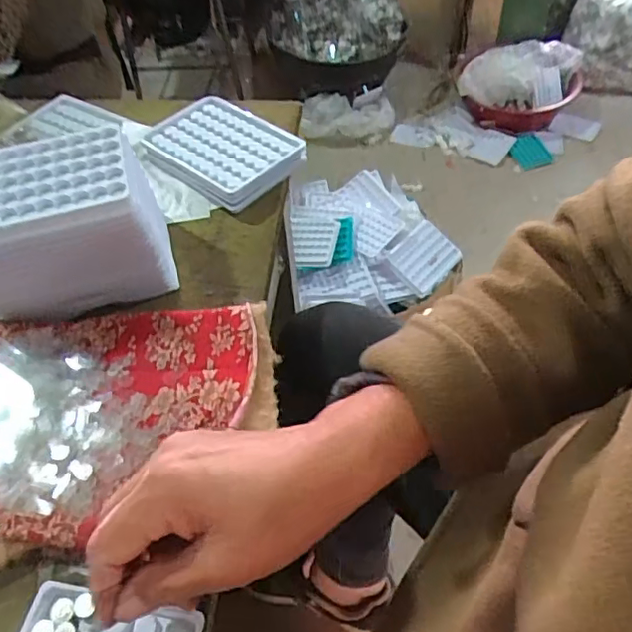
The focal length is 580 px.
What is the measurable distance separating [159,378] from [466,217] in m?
1.30

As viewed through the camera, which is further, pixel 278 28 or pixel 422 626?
pixel 278 28

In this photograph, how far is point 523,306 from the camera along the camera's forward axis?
30.0cm

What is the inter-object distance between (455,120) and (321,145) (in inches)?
15.98

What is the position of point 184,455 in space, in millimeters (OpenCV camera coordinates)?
(-58, 61, 256)

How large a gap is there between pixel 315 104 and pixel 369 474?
1.58 m

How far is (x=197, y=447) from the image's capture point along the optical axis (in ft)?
0.87

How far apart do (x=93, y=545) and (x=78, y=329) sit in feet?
0.63

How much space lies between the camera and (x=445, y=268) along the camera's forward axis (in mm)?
986

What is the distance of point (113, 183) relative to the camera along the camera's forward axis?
0.38 metres

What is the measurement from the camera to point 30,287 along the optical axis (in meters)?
0.40

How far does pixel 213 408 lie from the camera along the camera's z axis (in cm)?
36.8

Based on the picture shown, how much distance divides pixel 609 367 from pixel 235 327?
0.23 metres

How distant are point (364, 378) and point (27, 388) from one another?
0.23 metres

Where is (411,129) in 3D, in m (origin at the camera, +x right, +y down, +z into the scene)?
(0.283, -0.555, 1.727)

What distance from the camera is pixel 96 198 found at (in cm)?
37.3

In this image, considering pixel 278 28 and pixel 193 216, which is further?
pixel 278 28

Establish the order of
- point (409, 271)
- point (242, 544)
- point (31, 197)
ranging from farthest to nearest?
point (409, 271) → point (31, 197) → point (242, 544)

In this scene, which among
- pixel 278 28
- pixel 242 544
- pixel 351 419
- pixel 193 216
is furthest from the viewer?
pixel 278 28

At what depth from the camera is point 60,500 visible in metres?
0.33

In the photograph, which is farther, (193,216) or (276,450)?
(193,216)

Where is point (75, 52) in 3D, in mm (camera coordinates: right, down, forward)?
(-365, -400, 881)

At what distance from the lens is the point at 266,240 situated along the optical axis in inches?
18.72
